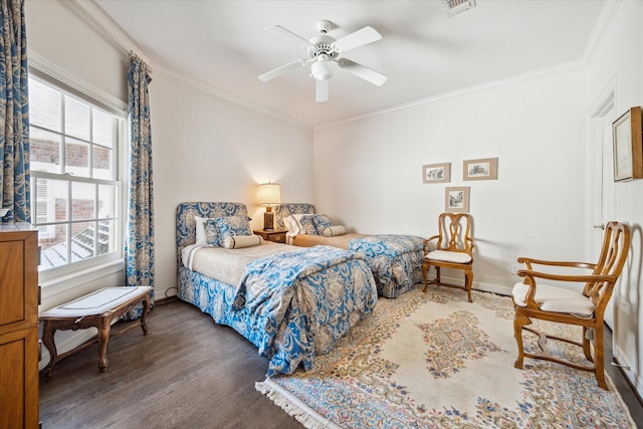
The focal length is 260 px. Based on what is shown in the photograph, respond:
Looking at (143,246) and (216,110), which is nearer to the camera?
(143,246)

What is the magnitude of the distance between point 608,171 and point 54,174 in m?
4.99

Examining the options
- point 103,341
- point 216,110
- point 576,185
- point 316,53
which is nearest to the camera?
point 103,341

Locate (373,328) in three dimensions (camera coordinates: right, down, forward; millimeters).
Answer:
(500, 1097, 2500)

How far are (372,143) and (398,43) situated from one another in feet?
6.88

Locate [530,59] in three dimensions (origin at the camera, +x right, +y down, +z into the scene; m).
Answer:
(2.35, -1.73, 2.90)

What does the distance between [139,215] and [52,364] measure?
55.6 inches

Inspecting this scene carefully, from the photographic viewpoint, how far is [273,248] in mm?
3164

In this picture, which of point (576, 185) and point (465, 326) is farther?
point (576, 185)

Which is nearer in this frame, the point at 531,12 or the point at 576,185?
the point at 531,12

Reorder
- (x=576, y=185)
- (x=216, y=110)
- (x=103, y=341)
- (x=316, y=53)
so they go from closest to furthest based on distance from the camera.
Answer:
(x=103, y=341) < (x=316, y=53) < (x=576, y=185) < (x=216, y=110)

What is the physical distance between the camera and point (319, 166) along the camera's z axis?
211 inches

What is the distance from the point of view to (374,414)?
1.48 metres

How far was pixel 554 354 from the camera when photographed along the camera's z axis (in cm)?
206

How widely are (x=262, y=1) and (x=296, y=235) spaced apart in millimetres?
3096

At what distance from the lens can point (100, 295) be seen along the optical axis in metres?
2.14

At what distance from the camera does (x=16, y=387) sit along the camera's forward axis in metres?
1.05

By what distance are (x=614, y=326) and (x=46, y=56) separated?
4811mm

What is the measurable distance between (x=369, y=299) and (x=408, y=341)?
1.60ft

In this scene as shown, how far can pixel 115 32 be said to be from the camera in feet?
7.87

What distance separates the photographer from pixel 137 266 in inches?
107

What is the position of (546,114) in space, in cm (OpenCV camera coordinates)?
(273, -122, 315)

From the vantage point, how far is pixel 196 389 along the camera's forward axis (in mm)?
1700
